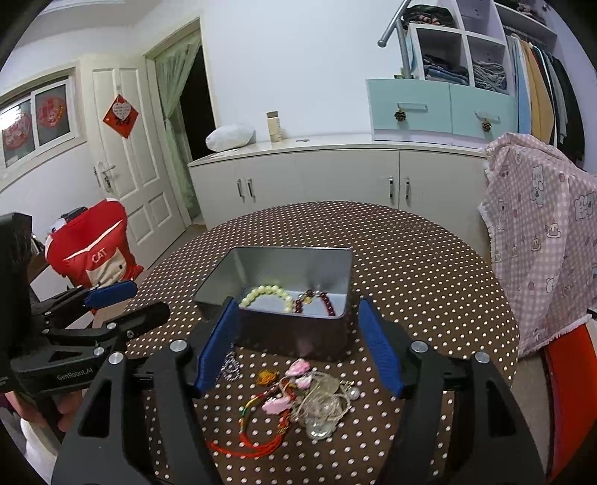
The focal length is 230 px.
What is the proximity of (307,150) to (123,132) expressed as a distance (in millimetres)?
1588

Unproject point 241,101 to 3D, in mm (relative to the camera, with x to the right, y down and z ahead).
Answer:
(-391, -986, 1345)

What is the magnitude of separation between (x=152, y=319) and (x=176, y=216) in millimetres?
2305

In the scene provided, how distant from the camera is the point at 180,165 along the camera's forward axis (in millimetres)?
2071

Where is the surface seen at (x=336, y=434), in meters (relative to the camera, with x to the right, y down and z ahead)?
(0.030, 0.148, 0.132)

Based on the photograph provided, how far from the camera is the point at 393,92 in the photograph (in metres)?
0.753

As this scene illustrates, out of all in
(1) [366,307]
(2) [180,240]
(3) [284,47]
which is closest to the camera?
(1) [366,307]

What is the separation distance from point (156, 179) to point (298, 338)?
2.204 metres

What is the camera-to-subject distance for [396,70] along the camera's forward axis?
928 millimetres

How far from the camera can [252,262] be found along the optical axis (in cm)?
27.2

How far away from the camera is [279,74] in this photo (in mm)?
1164

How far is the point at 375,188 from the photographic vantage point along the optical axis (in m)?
0.926

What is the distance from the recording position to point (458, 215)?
833 millimetres

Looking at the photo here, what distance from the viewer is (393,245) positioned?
13.28 inches

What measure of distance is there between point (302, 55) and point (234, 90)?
1.775ft

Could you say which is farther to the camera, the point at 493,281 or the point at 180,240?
the point at 180,240

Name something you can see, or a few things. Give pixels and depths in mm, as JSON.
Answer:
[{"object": "desk", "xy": [430, 268], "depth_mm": 277}, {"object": "tin", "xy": [294, 299], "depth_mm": 268}]

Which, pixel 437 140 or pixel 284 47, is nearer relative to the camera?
pixel 437 140
